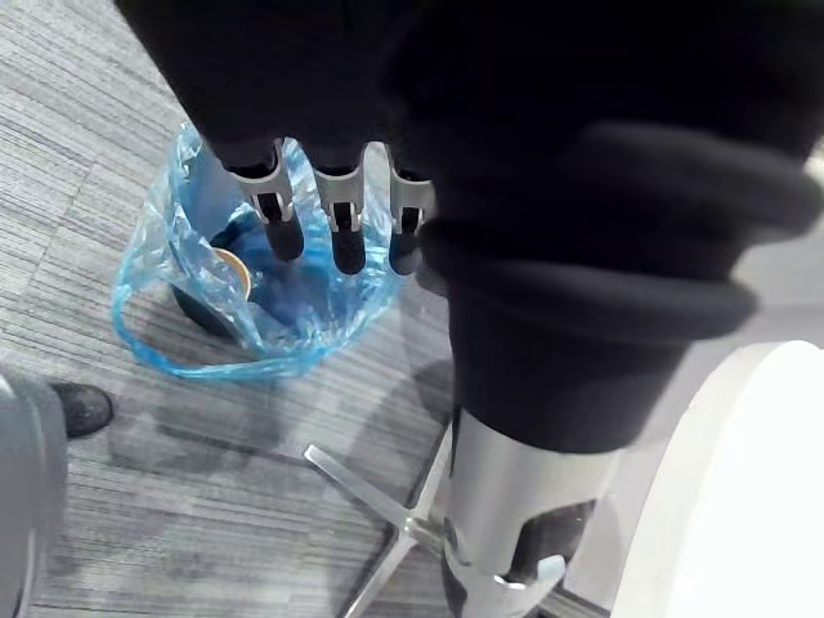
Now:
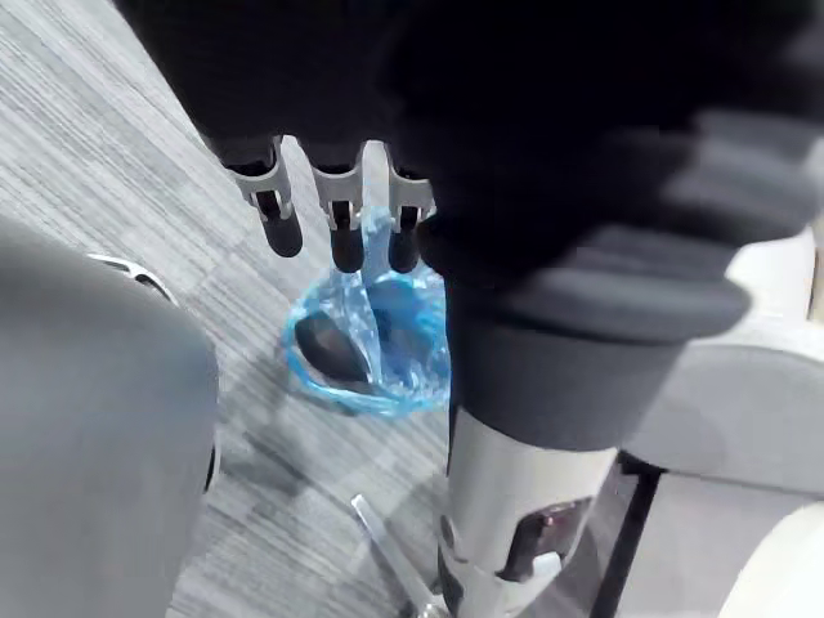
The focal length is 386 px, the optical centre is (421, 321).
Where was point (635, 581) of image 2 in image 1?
hidden
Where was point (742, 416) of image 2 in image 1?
hidden
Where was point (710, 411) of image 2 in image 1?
hidden
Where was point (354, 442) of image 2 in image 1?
[289, 396]
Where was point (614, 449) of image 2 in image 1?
on the gripper
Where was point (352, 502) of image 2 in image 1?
[304, 455]
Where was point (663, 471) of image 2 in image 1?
hidden
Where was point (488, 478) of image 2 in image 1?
on the gripper
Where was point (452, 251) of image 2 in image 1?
on the gripper
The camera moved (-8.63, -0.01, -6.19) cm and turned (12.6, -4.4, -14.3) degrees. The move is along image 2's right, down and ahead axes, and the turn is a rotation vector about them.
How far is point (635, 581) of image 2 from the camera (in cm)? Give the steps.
Same point in image 1: hidden, so can't triangulate
Depth ≈ 88.7 cm
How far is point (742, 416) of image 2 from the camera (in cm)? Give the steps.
Same point in image 1: hidden, so can't triangulate
Depth ≈ 55.2 cm
